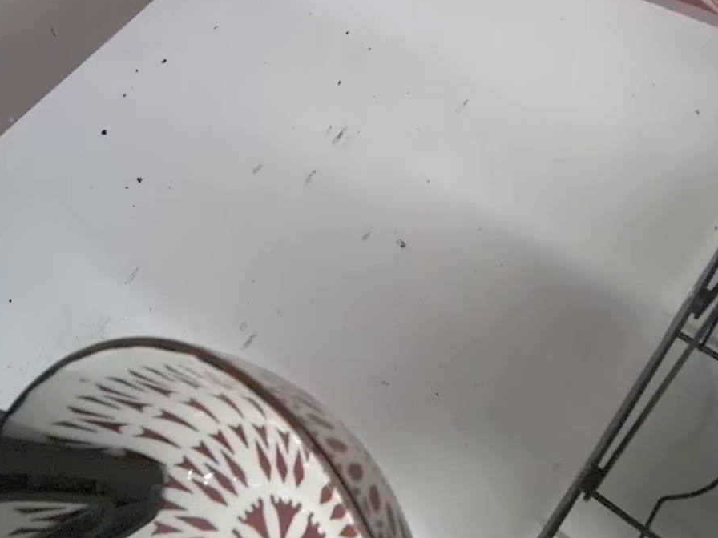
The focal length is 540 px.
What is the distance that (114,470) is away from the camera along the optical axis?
0.133 meters

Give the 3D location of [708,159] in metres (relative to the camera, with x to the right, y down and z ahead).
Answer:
(0.222, -0.064, 0.330)

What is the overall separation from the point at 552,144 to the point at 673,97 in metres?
0.088

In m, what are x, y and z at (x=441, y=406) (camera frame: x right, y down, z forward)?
(0.046, 0.071, 0.288)

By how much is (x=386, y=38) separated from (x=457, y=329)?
24.0 cm

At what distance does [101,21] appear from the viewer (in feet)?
1.837

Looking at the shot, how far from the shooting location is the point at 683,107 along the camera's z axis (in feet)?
1.158

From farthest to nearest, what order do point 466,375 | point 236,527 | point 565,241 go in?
point 565,241, point 466,375, point 236,527

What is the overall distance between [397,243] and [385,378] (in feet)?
0.279

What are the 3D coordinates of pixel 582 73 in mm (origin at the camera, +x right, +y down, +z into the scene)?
(160, -128, 385)

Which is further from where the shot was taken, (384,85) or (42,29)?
(42,29)

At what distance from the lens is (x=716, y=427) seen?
9.82 inches

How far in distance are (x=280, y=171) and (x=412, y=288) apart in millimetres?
132

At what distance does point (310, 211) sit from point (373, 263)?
0.060 m

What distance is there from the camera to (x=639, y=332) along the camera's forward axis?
28.4cm

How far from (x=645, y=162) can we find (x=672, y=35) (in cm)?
11.0

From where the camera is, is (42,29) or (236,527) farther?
(42,29)

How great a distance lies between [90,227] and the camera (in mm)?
404

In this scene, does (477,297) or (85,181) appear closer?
(477,297)

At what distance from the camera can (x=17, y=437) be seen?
131 mm

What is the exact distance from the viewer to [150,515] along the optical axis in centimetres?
13.9

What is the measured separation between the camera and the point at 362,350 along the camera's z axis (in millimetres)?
315

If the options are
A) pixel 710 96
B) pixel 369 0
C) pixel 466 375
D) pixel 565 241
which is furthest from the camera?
pixel 369 0
